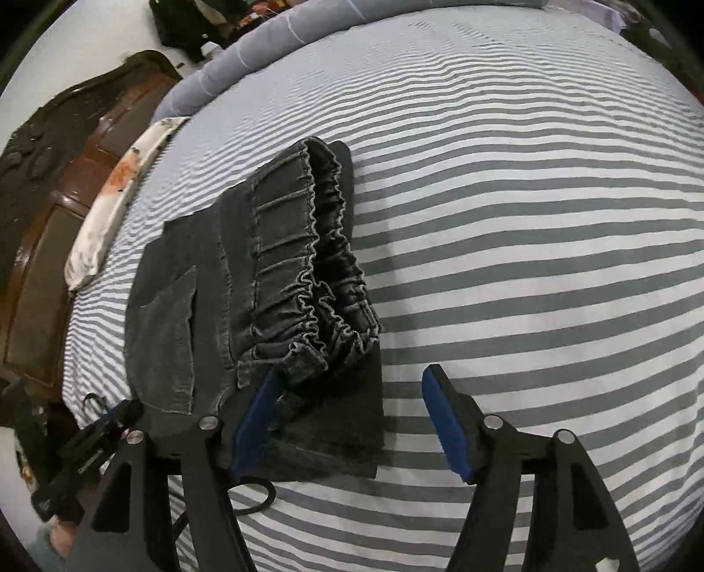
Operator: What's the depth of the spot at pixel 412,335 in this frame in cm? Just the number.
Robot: 13.4
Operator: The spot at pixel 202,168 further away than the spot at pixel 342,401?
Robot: Yes.
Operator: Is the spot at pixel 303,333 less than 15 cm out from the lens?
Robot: Yes.
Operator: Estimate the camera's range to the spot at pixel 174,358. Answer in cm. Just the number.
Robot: 18.1
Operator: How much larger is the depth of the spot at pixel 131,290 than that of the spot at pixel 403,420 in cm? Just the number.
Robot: 12.7
